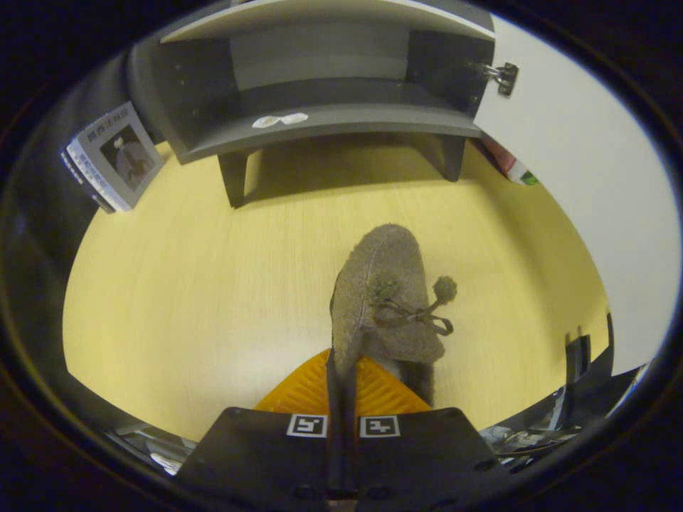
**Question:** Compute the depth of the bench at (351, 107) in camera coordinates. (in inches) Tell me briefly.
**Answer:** The camera is 8.6 in from the bench at (351, 107).

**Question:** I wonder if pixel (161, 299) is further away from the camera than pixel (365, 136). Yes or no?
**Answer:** No

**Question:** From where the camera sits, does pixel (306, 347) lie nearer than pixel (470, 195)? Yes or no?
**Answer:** Yes

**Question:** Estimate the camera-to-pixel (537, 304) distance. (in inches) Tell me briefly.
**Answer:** The camera is 8.5 in from pixel (537, 304).

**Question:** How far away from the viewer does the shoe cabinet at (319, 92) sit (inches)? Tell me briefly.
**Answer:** I'd estimate 8.6 in.

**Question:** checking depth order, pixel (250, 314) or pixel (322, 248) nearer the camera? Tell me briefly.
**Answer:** That would be pixel (250, 314).

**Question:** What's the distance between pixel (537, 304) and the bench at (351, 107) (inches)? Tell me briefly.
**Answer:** Estimated: 14.3 in.

